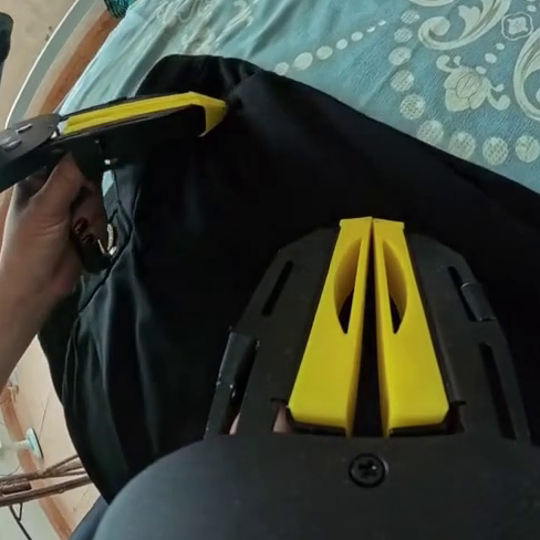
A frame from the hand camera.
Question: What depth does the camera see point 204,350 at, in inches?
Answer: 9.4 in

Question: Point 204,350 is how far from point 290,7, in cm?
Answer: 30.9 cm

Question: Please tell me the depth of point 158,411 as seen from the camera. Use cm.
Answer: 25.7 cm

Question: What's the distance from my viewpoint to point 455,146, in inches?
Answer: 6.0 in

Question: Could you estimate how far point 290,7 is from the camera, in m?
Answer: 0.232 m

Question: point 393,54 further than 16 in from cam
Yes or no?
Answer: no

